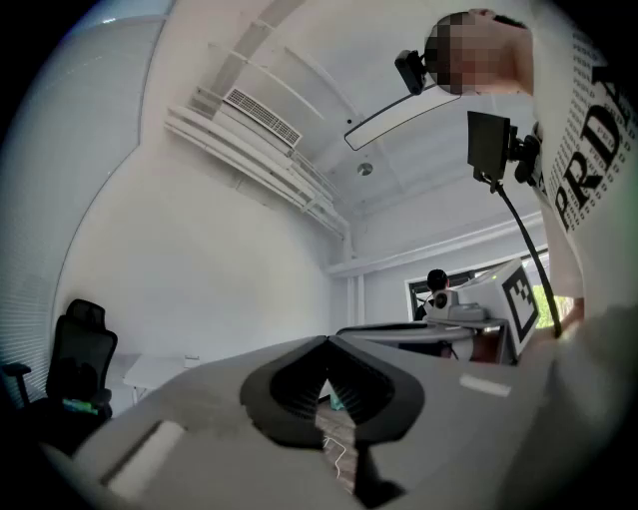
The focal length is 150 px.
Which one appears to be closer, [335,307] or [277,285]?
[277,285]

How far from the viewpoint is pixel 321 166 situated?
2135 millimetres

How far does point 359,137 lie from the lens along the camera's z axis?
4.211 ft

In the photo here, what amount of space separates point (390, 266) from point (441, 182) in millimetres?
1726

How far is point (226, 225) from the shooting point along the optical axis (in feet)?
5.093

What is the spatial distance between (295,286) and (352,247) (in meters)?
1.230

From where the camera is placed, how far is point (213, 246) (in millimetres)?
1404

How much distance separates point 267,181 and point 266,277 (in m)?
1.214

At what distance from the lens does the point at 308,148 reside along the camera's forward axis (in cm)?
191.1

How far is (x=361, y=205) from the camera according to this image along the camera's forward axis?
2779 millimetres

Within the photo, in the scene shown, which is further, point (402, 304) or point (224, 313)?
point (402, 304)

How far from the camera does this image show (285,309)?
6.075 feet

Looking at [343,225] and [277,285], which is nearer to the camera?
[277,285]

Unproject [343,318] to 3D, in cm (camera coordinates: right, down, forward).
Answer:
(40.0, 103.2, 230.1)

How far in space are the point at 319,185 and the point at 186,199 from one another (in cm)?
167.8

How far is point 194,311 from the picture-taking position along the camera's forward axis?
3.707 ft

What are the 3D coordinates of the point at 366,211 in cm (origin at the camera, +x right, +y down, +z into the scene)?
(89.5, -82.7, 269.4)
